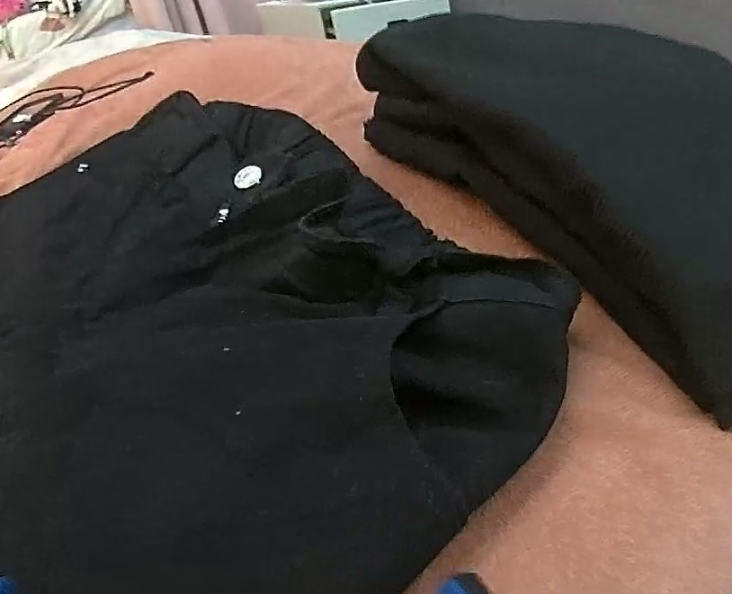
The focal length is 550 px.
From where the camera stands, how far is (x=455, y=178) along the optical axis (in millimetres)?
361

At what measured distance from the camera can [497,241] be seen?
0.324 metres

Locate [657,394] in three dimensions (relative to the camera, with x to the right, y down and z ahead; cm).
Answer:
(14.2, 3.7, 24.3)

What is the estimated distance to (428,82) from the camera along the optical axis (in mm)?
344

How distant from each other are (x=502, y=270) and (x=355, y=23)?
1.309m

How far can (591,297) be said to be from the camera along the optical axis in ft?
0.959

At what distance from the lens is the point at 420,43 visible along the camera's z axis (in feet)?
1.212

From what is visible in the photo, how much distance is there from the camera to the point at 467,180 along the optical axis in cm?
35.0

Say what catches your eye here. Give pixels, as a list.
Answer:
- white button (248,176)

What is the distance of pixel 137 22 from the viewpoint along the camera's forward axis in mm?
1387

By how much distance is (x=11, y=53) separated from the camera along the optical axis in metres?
1.275

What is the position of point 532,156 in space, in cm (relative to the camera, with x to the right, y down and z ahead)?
(9.3, -7.9, 29.5)
